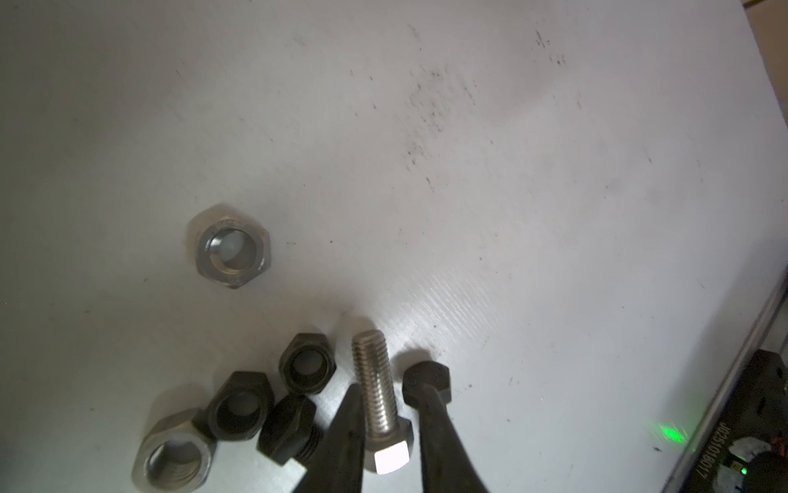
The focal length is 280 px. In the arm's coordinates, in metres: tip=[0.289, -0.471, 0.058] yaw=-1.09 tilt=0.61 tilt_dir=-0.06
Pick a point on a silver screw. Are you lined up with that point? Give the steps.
Silver screw: at (376, 397)
Going straight down, the gripper lands at: (376, 377)
Offset right in the image ~ 0.001 m
Offset up in the image ~ -0.007 m
Image right, in the arm's axes = (cos(yaw), sin(yaw)) = (cos(-1.09), sin(-1.09)) = (0.462, -0.887)
Image up, in the arm's axes = (-sin(yaw), cos(yaw)) = (0.887, 0.462)
Move = offset right * image right + offset up * image up = 0.001 * (0.462, -0.887) + (-0.007) * (0.887, 0.462) = (-0.006, -0.004) m
Goal = tip + move = (0.289, -0.471) + (-0.006, -0.004) = (0.283, -0.475) m
Length of the move = sqrt((-0.006)**2 + (-0.004)**2) = 0.007 m
Lined up (within 0.02 m)? 0.007 < 0.02, so yes
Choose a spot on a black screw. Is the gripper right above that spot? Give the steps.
Black screw: at (285, 433)
Going straight down, the gripper lands at: (376, 377)
Offset right in the image ~ -0.035 m
Offset up in the image ~ -0.013 m
Image right, in the arm's axes = (cos(yaw), sin(yaw)) = (cos(-1.09), sin(-1.09)) = (0.462, -0.887)
Image up, in the arm's axes = (-sin(yaw), cos(yaw)) = (0.887, 0.462)
Move = offset right * image right + offset up * image up = -0.035 * (0.462, -0.887) + (-0.013) * (0.887, 0.462) = (-0.028, 0.025) m
Goal = tip + move = (0.289, -0.471) + (-0.028, 0.025) = (0.261, -0.446) m
Length of the move = sqrt((-0.028)**2 + 0.025**2) = 0.038 m
Lined up (within 0.02 m)? 0.038 >= 0.02, so no
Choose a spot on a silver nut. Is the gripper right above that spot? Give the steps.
Silver nut: at (232, 247)
Going straight down, the gripper lands at: (376, 377)
Offset right in the image ~ -0.055 m
Offset up in the image ~ 0.050 m
Image right, in the arm's axes = (cos(yaw), sin(yaw)) = (cos(-1.09), sin(-1.09)) = (0.462, -0.887)
Image up, in the arm's axes = (-sin(yaw), cos(yaw)) = (0.887, 0.462)
Move = offset right * image right + offset up * image up = -0.055 * (0.462, -0.887) + 0.050 * (0.887, 0.462) = (0.019, 0.072) m
Goal = tip + move = (0.289, -0.471) + (0.019, 0.072) = (0.308, -0.399) m
Length of the move = sqrt(0.019**2 + 0.072**2) = 0.074 m
Lined up (within 0.02 m)? 0.074 >= 0.02, so no
